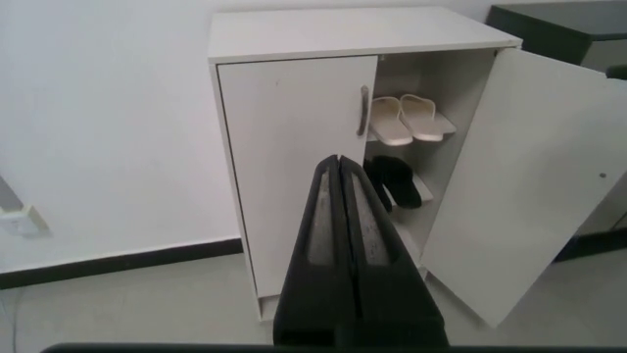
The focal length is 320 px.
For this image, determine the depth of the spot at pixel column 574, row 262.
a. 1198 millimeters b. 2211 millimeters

a

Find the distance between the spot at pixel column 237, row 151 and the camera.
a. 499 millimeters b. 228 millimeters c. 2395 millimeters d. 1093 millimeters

a

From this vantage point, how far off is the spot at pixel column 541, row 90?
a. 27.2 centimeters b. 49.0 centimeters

b

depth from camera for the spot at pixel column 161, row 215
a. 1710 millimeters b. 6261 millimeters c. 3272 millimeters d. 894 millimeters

d

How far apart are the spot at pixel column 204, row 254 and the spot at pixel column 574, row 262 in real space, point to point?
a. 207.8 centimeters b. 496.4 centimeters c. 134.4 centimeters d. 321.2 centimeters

c

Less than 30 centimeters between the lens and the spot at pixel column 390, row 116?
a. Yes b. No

b

